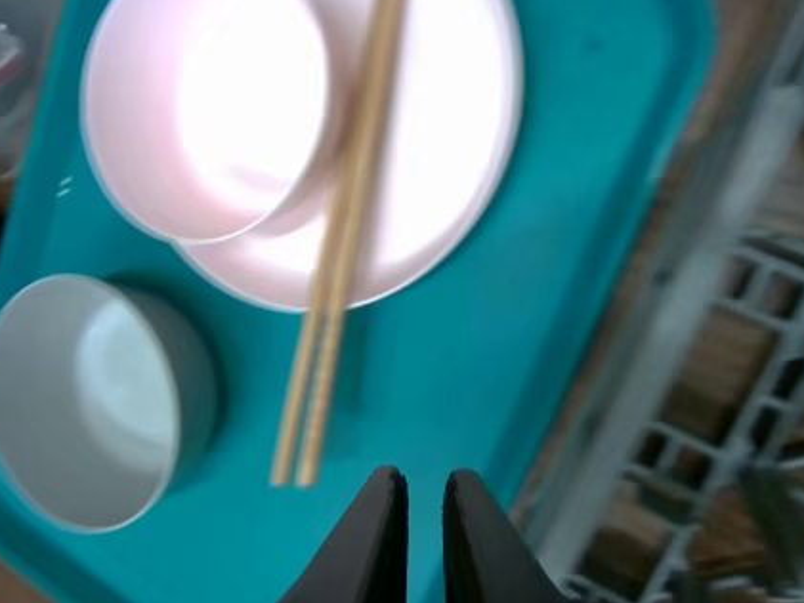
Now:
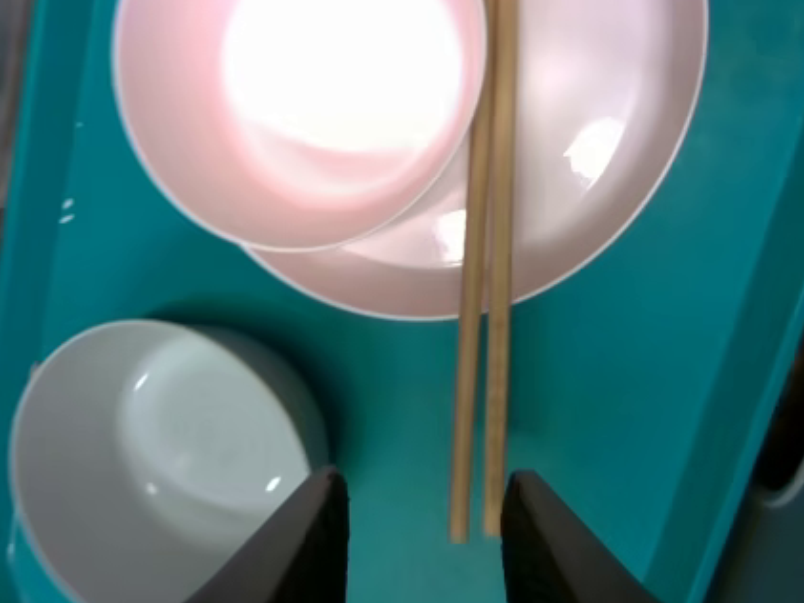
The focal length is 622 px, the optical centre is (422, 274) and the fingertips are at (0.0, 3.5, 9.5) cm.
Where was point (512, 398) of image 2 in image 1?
[341, 382]
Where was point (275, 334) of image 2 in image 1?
[192, 306]
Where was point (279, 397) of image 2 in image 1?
[168, 352]
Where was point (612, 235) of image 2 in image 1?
[427, 264]
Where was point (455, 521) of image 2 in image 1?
[278, 468]
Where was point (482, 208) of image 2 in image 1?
[335, 230]
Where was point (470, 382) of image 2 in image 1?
[305, 363]
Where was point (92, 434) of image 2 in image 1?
[49, 358]
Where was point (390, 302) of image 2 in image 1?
[270, 293]
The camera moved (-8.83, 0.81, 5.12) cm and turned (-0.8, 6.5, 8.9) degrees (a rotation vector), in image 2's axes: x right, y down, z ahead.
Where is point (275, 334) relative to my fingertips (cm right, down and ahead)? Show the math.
Match in image 1: (192, 306)
Lens distortion: small
With the camera's turn undone = (192, 306) rotated by (0.8, -6.5, -8.9) degrees = (116, 341)
Disparity in x = 116 - 275 = -159 px
Pixels from centre = 116 - 422 = -306 px
Depth = (focal length * move right - pixels from centre * move ahead) / disparity = (622 * (-8.83) - (-306) * 5.12) / (-159) = (-5492.26 - (-1566.72)) / (-159) = -3925.54 / (-159) = 24.7 cm
Right of the camera = (x - centre x) * depth / focal length = (275 - 422) * 24.7 / 622 = -5.8 cm
Down from the camera = (y - centre y) * depth / focal length = (334 - 274) * 24.7 / 622 = 2.4 cm
From the fingertips = (right, down, depth) - fingertips = (-5.8, 2.4, 24.7) - (0.0, 3.5, 9.5) = (-5.8, -1.1, 15.2) cm
Is that point where the fingertips would close? no
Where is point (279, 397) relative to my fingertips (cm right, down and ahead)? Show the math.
Match in image 1: (168, 352)
Lens distortion: small
With the camera's turn undone = (168, 352) rotated by (0.8, -6.5, -8.9) degrees = (98, 393)
Disparity in x = 98 - 279 = -181 px
Pixels from centre = 98 - 422 = -324 px
Depth = (focal length * move right - pixels from centre * move ahead) / disparity = (622 * (-8.83) - (-324) * 5.12) / (-181) = (-5492.26 - (-1658.88)) / (-181) = -3833.38 / (-181) = 21.2 cm
Right of the camera = (x - centre x) * depth / focal length = (279 - 422) * 21.2 / 622 = -4.9 cm
Down from the camera = (y - centre y) * depth / focal length = (397 - 274) * 21.2 / 622 = 4.2 cm
From the fingertips = (right, down, depth) - fingertips = (-4.9, 4.2, 21.2) - (0.0, 3.5, 9.5) = (-4.9, 0.7, 11.7) cm
Is that point where the fingertips would close? no
